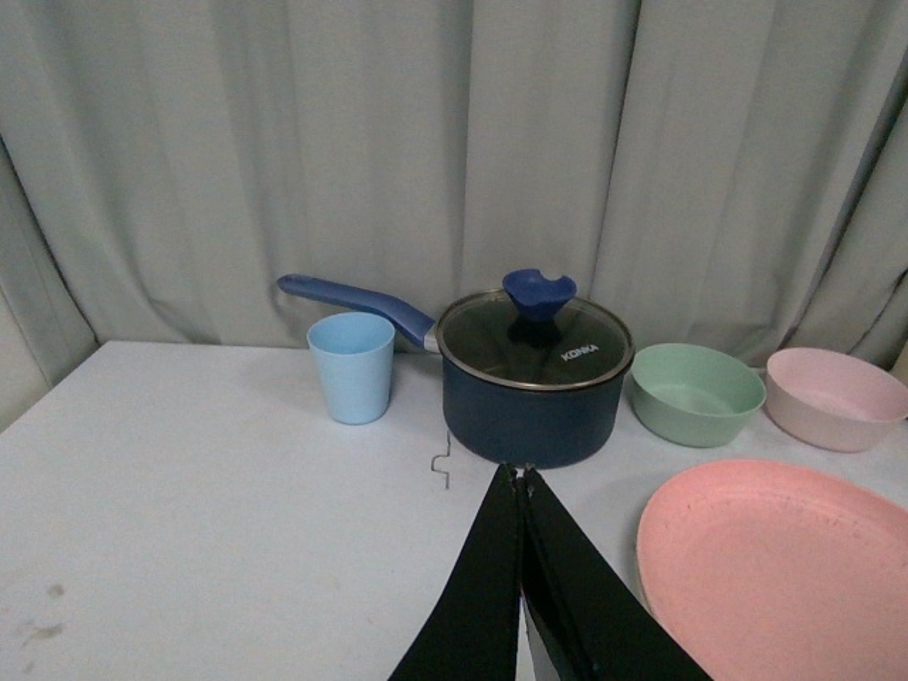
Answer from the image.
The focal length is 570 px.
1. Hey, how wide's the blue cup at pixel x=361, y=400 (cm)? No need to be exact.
6 cm
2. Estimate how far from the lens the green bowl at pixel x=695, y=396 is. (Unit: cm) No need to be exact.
57 cm
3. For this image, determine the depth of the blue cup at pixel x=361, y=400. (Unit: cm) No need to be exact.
51 cm
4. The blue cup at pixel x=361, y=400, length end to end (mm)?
103 mm
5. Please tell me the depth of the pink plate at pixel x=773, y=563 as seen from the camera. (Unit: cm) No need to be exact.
40 cm
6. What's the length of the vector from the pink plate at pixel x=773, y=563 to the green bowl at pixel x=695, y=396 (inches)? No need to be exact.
8 in
